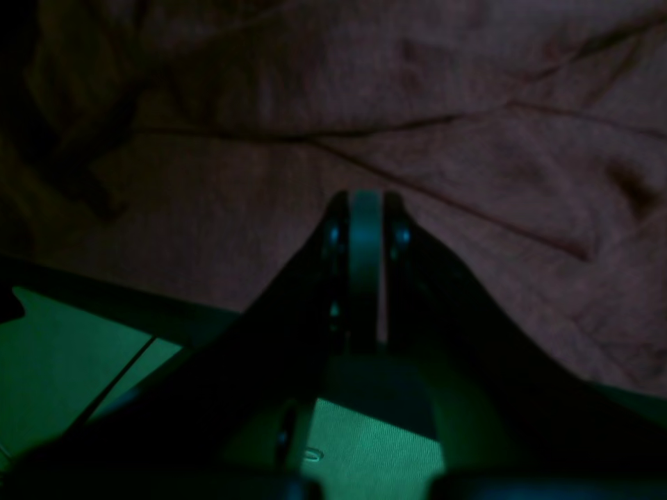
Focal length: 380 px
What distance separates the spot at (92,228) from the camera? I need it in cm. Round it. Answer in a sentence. The distance between the lens and the spot at (92,228) is 18 cm.
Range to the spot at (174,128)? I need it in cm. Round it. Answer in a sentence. Along the camera's viewing axis, the spot at (174,128) is 16 cm out.
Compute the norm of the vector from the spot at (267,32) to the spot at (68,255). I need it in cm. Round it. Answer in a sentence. The vector from the spot at (267,32) to the spot at (68,255) has a length of 14 cm.
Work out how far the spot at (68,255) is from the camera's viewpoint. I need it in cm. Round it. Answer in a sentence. The depth of the spot at (68,255) is 19 cm.
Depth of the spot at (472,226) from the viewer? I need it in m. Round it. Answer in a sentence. The spot at (472,226) appears at a camera distance of 0.14 m.
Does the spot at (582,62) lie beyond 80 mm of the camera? Yes.
